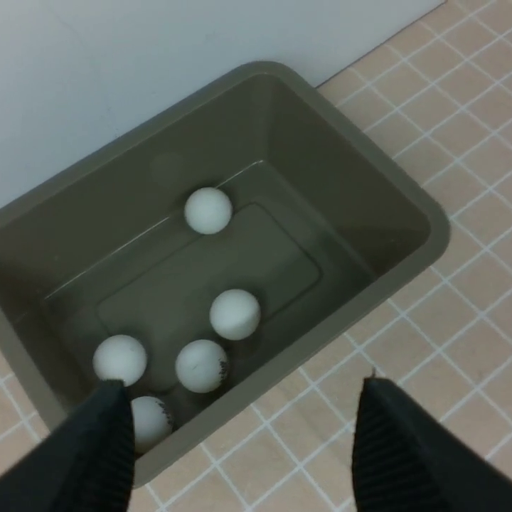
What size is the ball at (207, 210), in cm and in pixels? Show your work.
True size ≈ 3.9 cm
Edge pixels: (197, 231), (218, 189)
Size in pixels = √((218 − 197)² + (231 − 189)²) = 47 px
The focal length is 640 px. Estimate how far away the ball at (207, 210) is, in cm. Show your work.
Distance = focal length × true size ÷ size in pixels = 640 × 3.9 ÷ 47 = 53.1 cm
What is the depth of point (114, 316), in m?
0.530
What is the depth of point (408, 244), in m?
0.486
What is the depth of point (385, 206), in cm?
49.3
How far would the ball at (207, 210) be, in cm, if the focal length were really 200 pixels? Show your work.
Distance = focal length × true size ÷ size in pixels = 200 × 3.9 ÷ 47 = 16.6 cm
